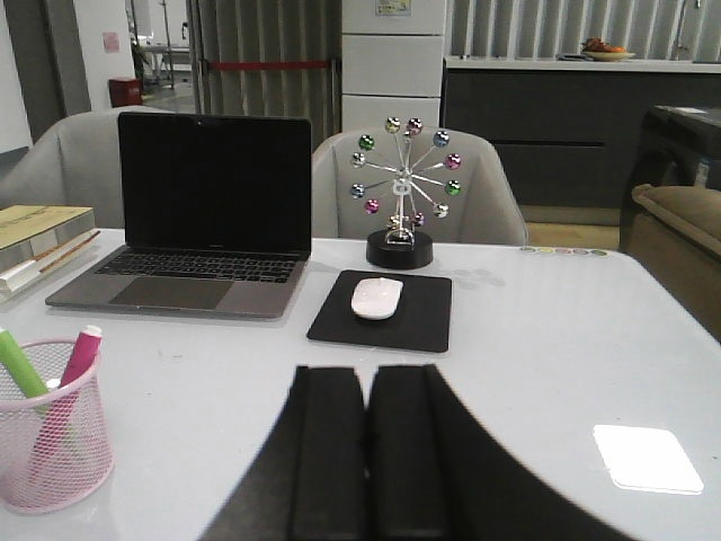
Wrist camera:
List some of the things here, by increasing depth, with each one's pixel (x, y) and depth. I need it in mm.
pink mesh pen holder: [55, 450], 400 mm
pink marker: [86, 347], 412 mm
white sticky note: [646, 459], 469 mm
black mouse pad: [420, 321], 684 mm
white computer mouse: [372, 299], 689 mm
book: [27, 232], 763 mm
book: [42, 264], 772 mm
colorful ball sculpture: [406, 179], 816 mm
laptop: [217, 209], 866 mm
beige chair: [486, 210], 1021 mm
beige chair: [76, 162], 1231 mm
brown cushion: [695, 212], 1415 mm
beige chair: [674, 232], 1458 mm

